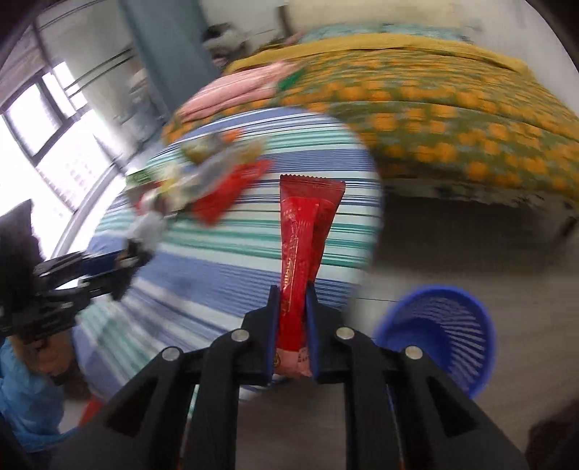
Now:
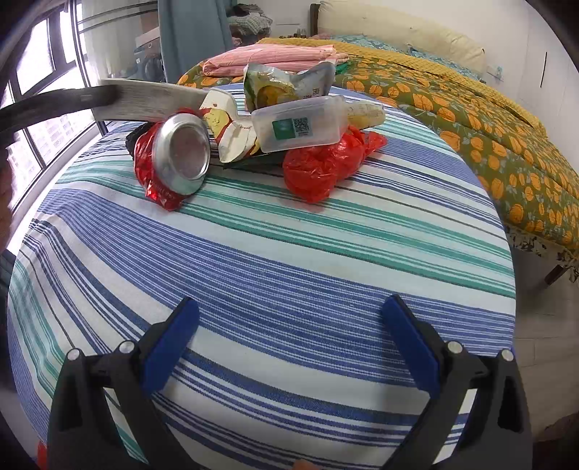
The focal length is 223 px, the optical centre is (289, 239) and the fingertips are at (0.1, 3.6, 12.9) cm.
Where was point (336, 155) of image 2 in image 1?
[221, 192]
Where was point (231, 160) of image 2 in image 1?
[180, 209]
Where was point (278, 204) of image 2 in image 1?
[197, 228]
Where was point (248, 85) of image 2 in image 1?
[185, 155]
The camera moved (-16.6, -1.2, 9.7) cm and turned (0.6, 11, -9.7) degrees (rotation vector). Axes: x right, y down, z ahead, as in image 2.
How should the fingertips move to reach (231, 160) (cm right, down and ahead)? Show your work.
Match in image 1: (180, 209)
Lens distortion: too large to triangulate
Estimated depth: about 16.6 cm
Right of the camera: about -4.6 cm
Down from the camera: about -6.3 cm
Offset = (right, down, depth) - fingertips = (-4.6, -6.3, 16.6) - (0.1, 3.6, 12.9) = (-4.7, -9.9, 3.7) cm
Is that point where the fingertips would close? no
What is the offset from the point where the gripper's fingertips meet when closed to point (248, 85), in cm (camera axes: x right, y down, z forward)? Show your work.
Match in image 1: (185, 155)
Lens distortion: too large to triangulate
Estimated depth: about 18.4 cm
Right of the camera: about -4.1 cm
Down from the camera: about -15.6 cm
Offset = (right, down, depth) - fingertips = (-4.1, -15.6, 18.4) - (0.1, 3.6, 12.9) = (-4.2, -19.2, 5.5) cm
Is that point where the fingertips would close? no
